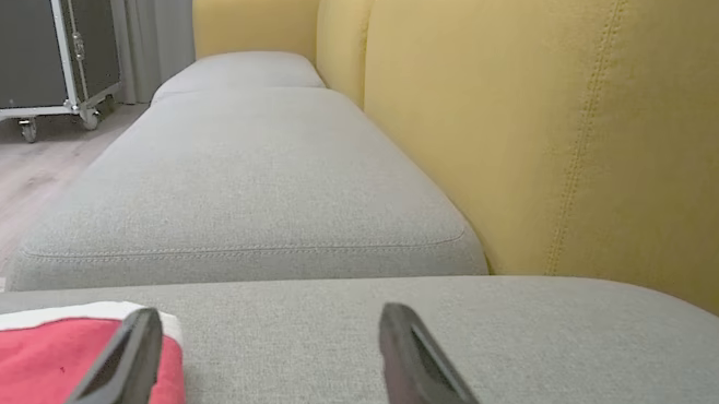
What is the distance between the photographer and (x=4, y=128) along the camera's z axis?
2.672m

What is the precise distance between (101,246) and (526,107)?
47.7cm

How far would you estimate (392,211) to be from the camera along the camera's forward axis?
2.132 feet

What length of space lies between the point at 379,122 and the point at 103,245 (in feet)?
2.953

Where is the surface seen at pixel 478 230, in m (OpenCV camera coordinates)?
(0.143, 0.038, 0.700)

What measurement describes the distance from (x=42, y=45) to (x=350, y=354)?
252.5 centimetres

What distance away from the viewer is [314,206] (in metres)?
0.638

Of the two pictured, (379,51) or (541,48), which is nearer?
(541,48)

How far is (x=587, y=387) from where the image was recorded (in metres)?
0.310

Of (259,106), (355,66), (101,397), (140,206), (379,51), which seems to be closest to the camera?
(101,397)

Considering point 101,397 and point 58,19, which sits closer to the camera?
point 101,397

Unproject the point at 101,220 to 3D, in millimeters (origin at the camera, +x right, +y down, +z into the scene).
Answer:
(-295, 18, 583)

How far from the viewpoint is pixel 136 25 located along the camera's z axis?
334.1cm

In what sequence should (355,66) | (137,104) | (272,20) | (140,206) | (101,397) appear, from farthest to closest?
1. (137,104)
2. (272,20)
3. (355,66)
4. (140,206)
5. (101,397)

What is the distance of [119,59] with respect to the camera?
10.790 feet

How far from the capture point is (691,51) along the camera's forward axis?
0.525 meters

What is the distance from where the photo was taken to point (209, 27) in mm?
2668

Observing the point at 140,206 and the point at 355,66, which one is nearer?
the point at 140,206

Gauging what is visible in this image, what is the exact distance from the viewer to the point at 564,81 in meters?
0.569

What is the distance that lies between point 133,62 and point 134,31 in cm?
18.8

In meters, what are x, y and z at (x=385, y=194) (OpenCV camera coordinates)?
(0.030, -0.008, 0.692)

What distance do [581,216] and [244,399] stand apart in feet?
1.397

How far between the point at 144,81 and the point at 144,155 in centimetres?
293.3
